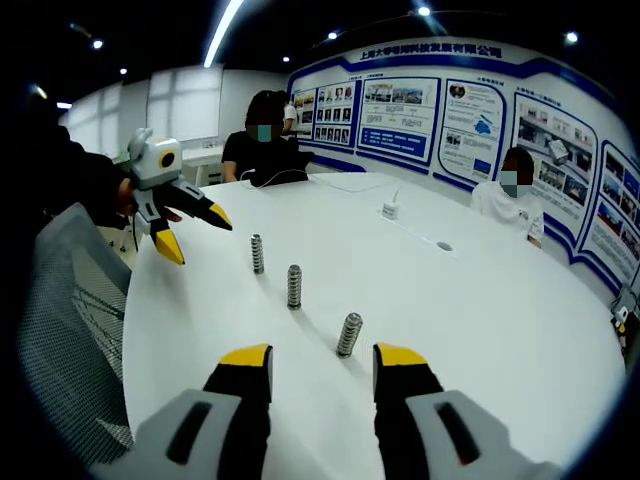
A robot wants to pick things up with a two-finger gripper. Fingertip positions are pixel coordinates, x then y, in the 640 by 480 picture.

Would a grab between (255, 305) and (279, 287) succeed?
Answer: No

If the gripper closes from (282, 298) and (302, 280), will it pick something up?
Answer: Yes

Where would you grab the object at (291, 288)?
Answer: [[279, 293], [308, 284]]

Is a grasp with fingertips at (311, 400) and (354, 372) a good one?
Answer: No

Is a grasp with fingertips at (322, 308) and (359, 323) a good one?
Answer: No

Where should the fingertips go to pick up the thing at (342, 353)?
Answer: [[332, 353], [364, 324]]

